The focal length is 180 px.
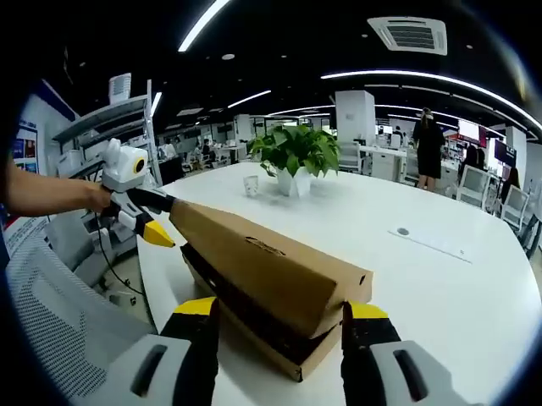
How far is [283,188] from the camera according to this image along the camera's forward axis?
2.497ft

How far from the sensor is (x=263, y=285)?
0.11 meters

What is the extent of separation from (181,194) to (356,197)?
949 mm

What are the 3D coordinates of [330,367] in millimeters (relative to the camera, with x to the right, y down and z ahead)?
(69, 200, 168)

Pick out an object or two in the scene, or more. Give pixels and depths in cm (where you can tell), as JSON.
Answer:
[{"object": "cardboard shoe box", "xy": [254, 317]}, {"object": "white counter", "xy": [423, 288], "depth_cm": 24.9}, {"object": "small cup", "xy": [251, 186], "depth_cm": 77.5}, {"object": "lid", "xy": [271, 269], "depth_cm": 11.0}, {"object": "potted plant", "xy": [296, 156], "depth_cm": 62.6}]

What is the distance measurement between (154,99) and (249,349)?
463.3 centimetres

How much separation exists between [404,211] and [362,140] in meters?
4.94

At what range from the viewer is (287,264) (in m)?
0.10

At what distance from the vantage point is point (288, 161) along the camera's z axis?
0.58 meters

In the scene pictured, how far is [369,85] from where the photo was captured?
11.652ft

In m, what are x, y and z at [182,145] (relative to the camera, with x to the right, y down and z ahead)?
(-3.472, -2.631, 5.416)

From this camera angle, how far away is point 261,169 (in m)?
1.36

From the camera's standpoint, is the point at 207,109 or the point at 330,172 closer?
the point at 330,172

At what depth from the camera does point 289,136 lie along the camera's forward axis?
566 mm

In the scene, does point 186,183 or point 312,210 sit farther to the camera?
point 186,183

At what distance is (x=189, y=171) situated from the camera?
4.77m

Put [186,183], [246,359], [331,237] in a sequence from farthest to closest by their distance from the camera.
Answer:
1. [186,183]
2. [331,237]
3. [246,359]

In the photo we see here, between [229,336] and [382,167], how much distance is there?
3.15 metres
